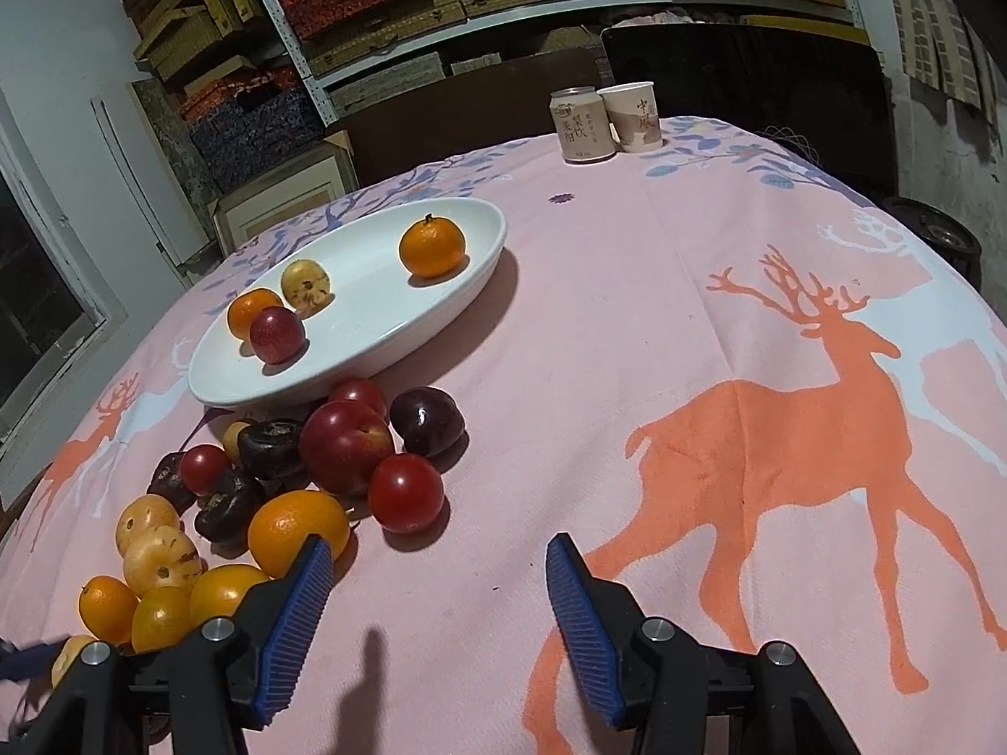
[request] Is the orange fruit near (287, 519)'s pixel column index in the image higher than the large orange near (106, 601)'s?
[reply] yes
[request] After spinning the image a full circle, would the orange fruit near (287, 519) lie right or left of centre?
[reply] left
